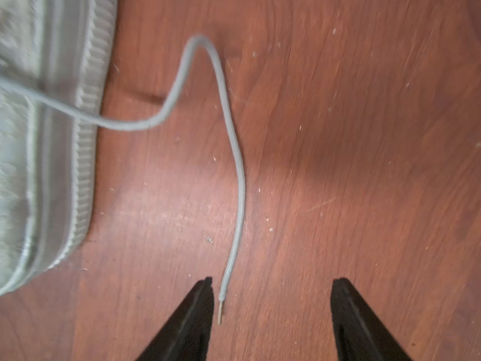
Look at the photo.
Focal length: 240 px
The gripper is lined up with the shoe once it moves 11cm to the left and 10cm up.
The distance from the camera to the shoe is 11cm.
